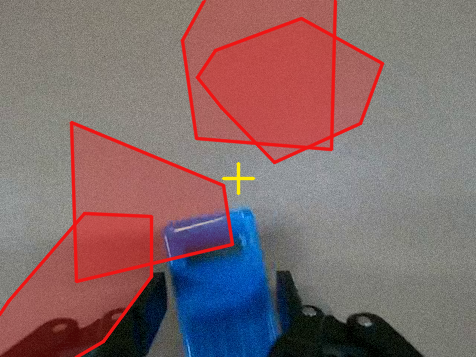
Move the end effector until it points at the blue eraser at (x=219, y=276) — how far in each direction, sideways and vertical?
2 millimetres left, 4 millimetres up.
